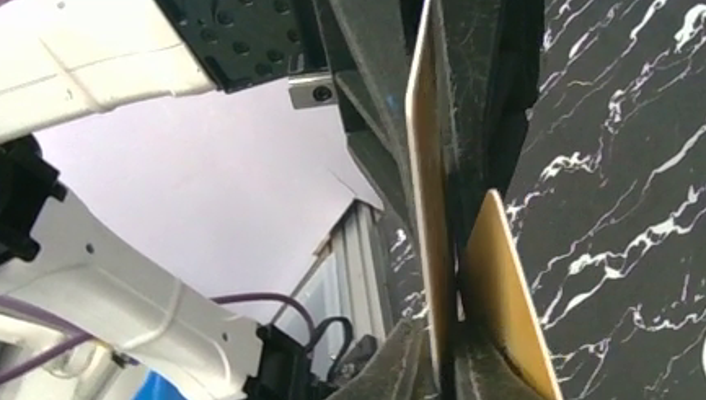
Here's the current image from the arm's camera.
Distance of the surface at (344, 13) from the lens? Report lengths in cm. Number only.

16.5

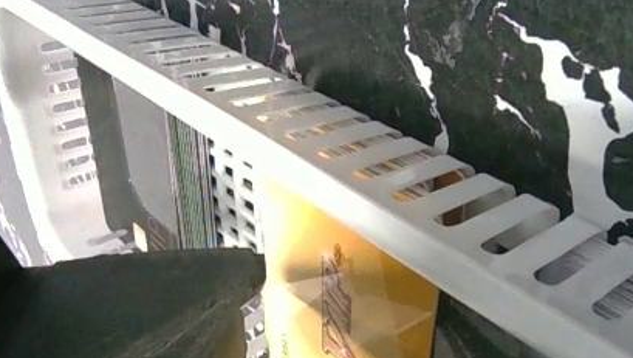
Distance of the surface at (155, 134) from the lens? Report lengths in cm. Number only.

22.2

